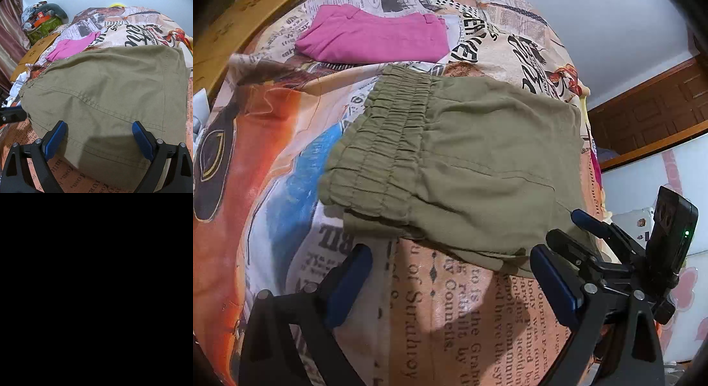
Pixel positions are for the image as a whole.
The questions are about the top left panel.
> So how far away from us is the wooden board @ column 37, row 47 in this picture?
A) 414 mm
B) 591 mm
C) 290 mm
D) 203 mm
B)
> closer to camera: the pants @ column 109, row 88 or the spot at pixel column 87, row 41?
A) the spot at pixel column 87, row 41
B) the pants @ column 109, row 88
B)
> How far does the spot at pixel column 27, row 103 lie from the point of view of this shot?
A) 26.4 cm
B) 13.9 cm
B)
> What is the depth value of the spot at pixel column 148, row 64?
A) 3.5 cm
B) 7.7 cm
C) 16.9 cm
C)
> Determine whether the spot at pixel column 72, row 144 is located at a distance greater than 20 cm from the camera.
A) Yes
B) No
B)
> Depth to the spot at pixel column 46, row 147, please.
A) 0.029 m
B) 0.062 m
B)
